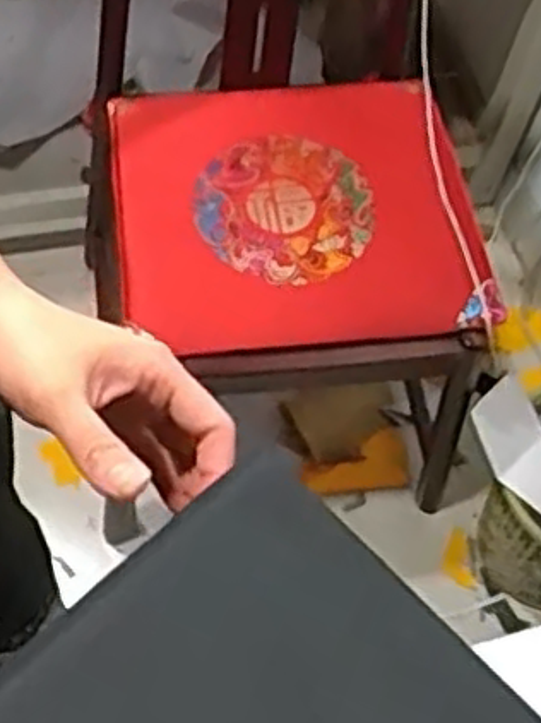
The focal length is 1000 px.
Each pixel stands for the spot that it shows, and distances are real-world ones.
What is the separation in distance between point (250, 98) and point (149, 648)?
3.519 feet

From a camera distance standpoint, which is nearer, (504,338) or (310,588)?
(310,588)

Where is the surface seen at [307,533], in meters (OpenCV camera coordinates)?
(0.013, 0.061, 0.376)

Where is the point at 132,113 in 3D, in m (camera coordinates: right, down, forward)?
(-0.189, -0.339, 1.341)

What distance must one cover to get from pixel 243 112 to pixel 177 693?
41.85 inches

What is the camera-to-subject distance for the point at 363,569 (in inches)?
14.67

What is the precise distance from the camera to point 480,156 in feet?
5.722

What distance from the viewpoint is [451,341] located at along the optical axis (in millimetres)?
1185

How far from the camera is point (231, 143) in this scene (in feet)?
4.348

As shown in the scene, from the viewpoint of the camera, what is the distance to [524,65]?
5.207 ft

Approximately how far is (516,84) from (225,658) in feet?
4.674

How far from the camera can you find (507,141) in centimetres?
168.2

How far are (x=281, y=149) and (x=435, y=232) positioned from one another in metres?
0.226

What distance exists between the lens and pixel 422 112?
127.2 centimetres

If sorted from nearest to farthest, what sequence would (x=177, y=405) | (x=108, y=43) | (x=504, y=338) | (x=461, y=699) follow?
(x=461, y=699) < (x=177, y=405) < (x=108, y=43) < (x=504, y=338)

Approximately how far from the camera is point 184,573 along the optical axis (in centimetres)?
37.1

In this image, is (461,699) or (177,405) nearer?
(461,699)

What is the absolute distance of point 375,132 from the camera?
1280 millimetres

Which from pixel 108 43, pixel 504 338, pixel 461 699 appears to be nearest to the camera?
pixel 461 699

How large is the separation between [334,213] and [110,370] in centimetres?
85.8

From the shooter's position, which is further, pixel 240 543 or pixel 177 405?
pixel 177 405

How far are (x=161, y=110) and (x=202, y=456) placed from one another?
0.986 meters

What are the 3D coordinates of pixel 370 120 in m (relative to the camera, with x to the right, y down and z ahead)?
(0.130, -0.312, 1.288)
